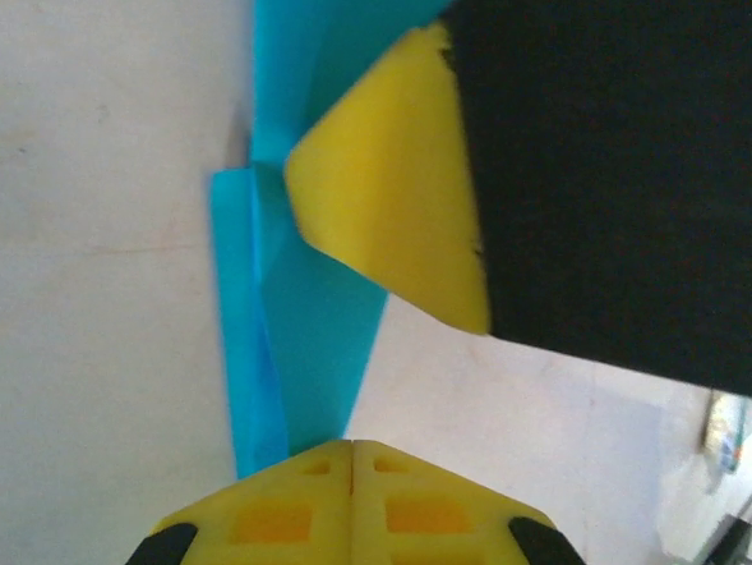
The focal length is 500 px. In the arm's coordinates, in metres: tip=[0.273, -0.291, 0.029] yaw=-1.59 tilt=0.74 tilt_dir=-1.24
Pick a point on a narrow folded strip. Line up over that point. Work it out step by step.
Narrow folded strip: pixel (248, 358)
Where the gripper would land: (315, 443)
Offset right in the image ≈ -0.014 m
Offset up in the image ≈ 0.022 m
Image right, in the arm's axes = (cos(yaw), sin(yaw)) = (cos(-1.59), sin(-1.59)) = (-0.019, -1.000)
Image up, in the arm's axes = (-sin(yaw), cos(yaw)) = (1.000, -0.019)
Move = offset right × image right + offset up × image up = -0.014 × (-0.019, -1.000) + 0.022 × (1.000, -0.019) = (0.022, 0.014) m
New position = tip + move = (0.273, -0.291) + (0.022, 0.014) = (0.295, -0.277) m
Length of the move = √(0.022² + 0.014²) = 0.026 m
Lined up before moving (within 0.02 m)? 0.026 ≥ 0.02, so no
